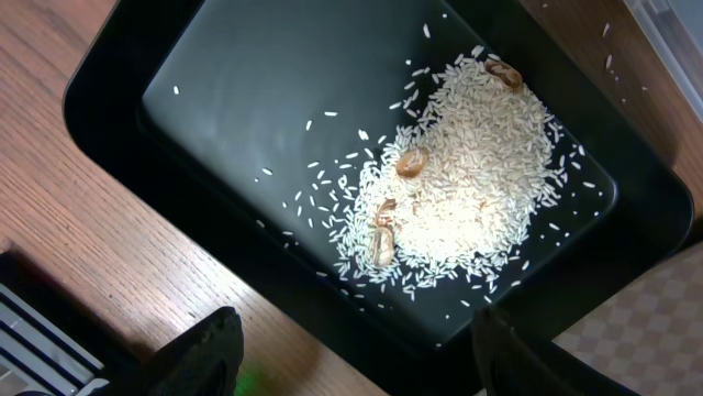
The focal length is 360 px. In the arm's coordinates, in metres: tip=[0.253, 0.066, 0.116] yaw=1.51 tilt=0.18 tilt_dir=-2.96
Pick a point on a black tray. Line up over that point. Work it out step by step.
Black tray: at (635, 235)
Going straight down, the gripper lands at: (361, 197)
Offset right in the picture ≈ 0.147 m
Offset up in the picture ≈ -0.011 m
Picture right, in the arm's axes = (cos(yaw), sin(yaw)) = (cos(1.51), sin(1.51)) = (0.061, 0.998)
Picture up, in the arm's axes = (-sin(yaw), cos(yaw)) = (-0.998, 0.061)
Move = offset right × picture right + offset up × picture up = 0.147 × (0.061, 0.998) + (-0.011) × (-0.998, 0.061) = (0.020, 0.146) m
Goal = tip + move = (0.253, 0.066) + (0.020, 0.146) = (0.273, 0.212) m
Distance to move = √(0.020² + 0.146²) = 0.147 m
Lined up already (within 0.02 m)? 0.147 ≥ 0.02, so no
